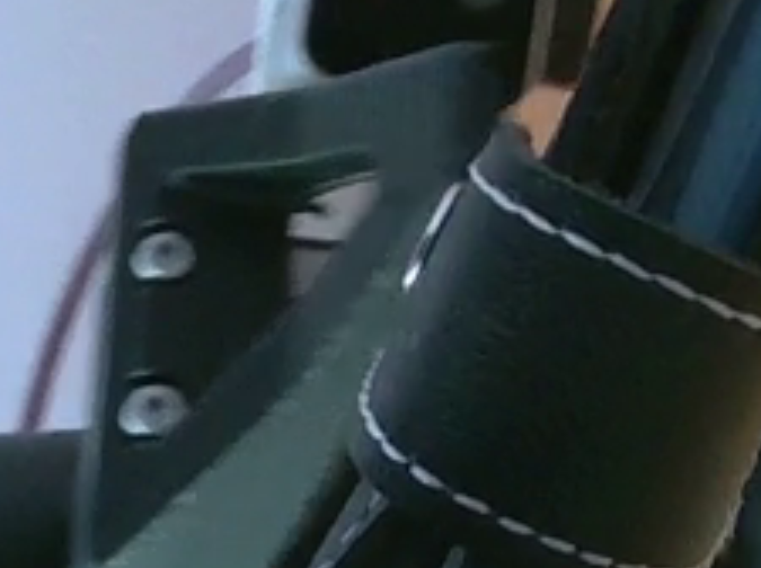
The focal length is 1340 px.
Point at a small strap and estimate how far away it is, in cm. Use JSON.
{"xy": [573, 393], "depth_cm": 7.8}
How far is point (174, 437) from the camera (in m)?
0.153
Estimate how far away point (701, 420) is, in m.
0.079
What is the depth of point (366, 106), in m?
0.137
